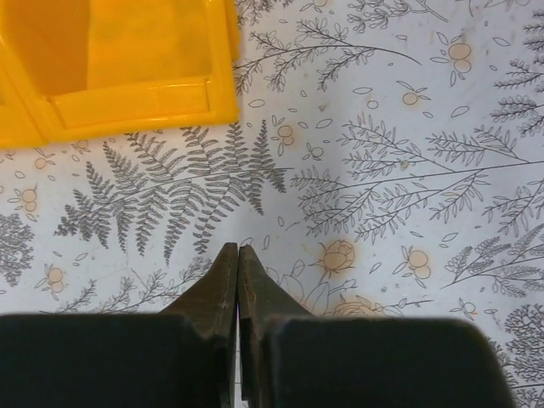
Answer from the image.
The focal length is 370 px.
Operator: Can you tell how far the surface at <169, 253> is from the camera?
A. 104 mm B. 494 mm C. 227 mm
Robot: C
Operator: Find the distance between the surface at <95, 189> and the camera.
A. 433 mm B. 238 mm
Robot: B
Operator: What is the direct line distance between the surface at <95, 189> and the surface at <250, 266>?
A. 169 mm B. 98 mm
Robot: A
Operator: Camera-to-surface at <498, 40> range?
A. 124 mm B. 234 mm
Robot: B
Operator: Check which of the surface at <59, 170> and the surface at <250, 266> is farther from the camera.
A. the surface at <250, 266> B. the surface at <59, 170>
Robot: B
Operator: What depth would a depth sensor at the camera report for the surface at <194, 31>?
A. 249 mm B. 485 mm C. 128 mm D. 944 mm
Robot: A
